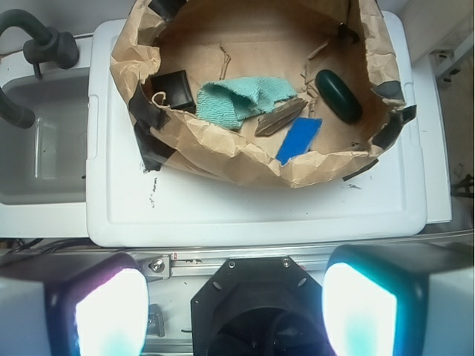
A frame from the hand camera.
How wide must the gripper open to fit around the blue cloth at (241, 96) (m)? Something like 0.045 m.
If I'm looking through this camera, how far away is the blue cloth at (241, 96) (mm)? Approximately 265 mm.
